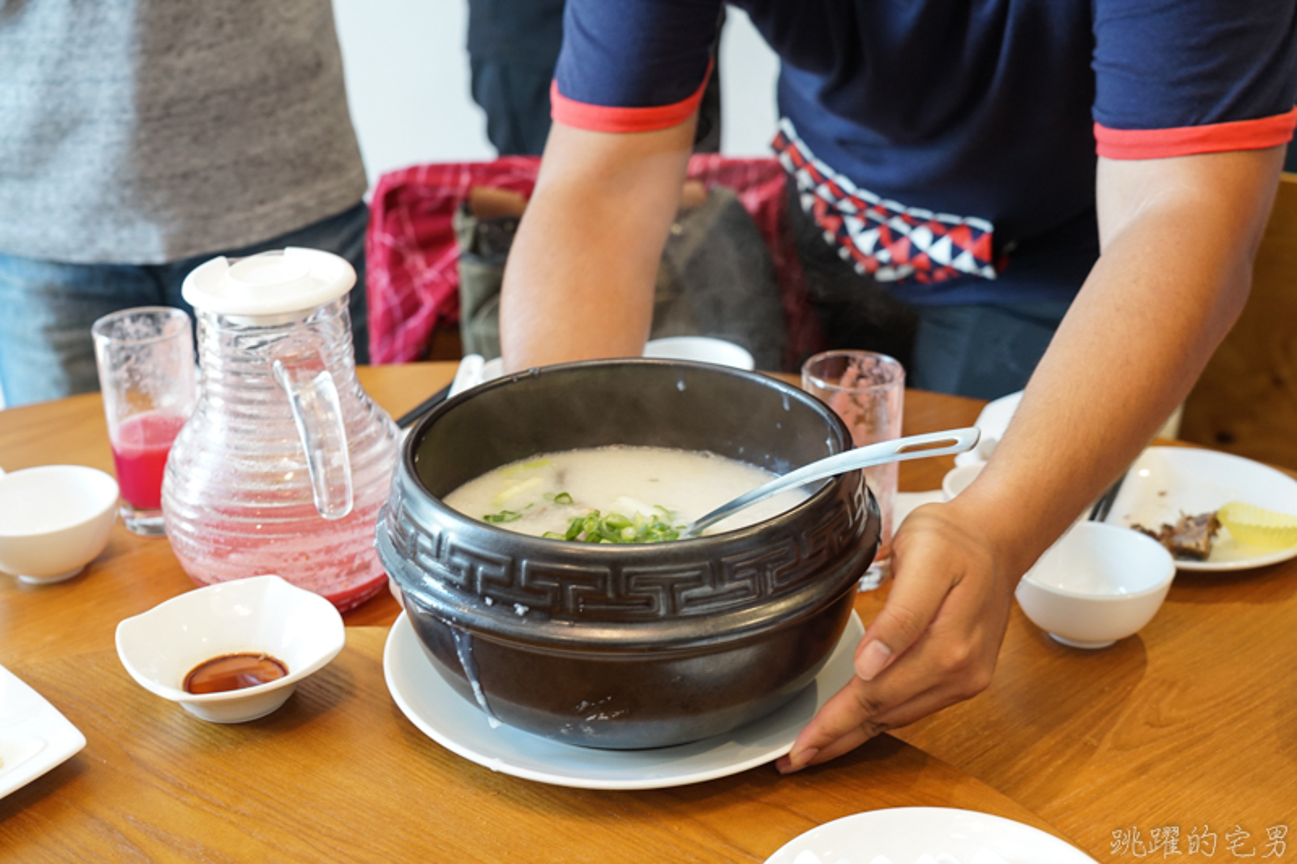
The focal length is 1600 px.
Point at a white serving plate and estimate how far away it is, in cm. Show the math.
Location: (594, 762)
Edge pixels: (402, 710), (795, 736)
Apparent size = √((795 − 402)² + (736 − 710)²) = 394 px
Real size ≈ 20.9 cm
Depth = focal length × real size ÷ apparent size = 1600 × 20.9 ÷ 394 = 84.9 cm
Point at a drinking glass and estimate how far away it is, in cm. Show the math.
Location: (866, 422)
Edge pixels: (850, 350), (881, 581)
Apparent size = √((881 − 850)² + (581 − 350)²) = 233 px
Real size ≈ 15.8 cm
Depth = focal length × real size ÷ apparent size = 1600 × 15.8 ÷ 233 = 108.5 cm
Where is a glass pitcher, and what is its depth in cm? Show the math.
Location: (279, 433)
Edge pixels: (269, 252), (292, 582)
Apparent size = √((292 − 269)² + (582 − 252)²) = 331 px
Real size ≈ 20.8 cm
Depth = focal length × real size ÷ apparent size = 1600 × 20.8 ÷ 331 = 100.5 cm
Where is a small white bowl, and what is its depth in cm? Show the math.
Location: (229, 634)
Edge pixels: (120, 657), (342, 626)
Apparent size = √((342 − 120)² + (657 − 626)²) = 224 px
Real size ≈ 13.1 cm
Depth = focal length × real size ÷ apparent size = 1600 × 13.1 ÷ 224 = 93.6 cm
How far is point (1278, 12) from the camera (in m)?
1.075
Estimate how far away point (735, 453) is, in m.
0.975
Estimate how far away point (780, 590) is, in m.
0.786
